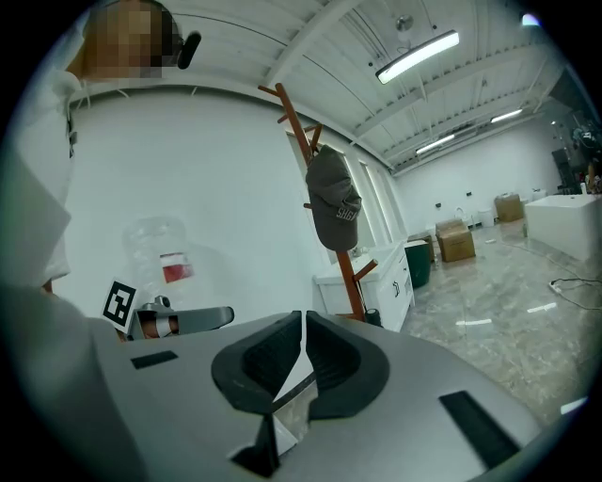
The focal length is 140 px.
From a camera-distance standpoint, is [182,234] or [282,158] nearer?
[182,234]

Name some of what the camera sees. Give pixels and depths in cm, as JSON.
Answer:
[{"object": "cap", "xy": [334, 210], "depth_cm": 30.9}]

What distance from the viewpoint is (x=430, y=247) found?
2.227 metres

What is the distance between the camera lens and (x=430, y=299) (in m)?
1.312

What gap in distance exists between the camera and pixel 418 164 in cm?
342.9

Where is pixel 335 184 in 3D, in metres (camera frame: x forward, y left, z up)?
(0.282, -0.068, 0.117)

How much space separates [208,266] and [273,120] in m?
1.620

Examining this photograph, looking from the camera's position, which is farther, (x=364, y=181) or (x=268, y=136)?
(x=364, y=181)

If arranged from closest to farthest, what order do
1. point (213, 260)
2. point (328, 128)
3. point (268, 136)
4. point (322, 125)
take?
point (322, 125)
point (213, 260)
point (268, 136)
point (328, 128)

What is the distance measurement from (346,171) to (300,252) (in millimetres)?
857

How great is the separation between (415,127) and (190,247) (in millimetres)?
4556

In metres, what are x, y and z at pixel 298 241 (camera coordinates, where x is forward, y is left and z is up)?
(1.116, 0.034, -0.005)

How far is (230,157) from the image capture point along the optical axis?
906mm

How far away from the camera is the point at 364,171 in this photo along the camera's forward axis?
9.712 ft

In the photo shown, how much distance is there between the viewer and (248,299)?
2.542 ft

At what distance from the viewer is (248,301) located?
30.39 inches

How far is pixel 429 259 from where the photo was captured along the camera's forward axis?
1606mm

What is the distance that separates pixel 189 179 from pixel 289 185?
0.774m
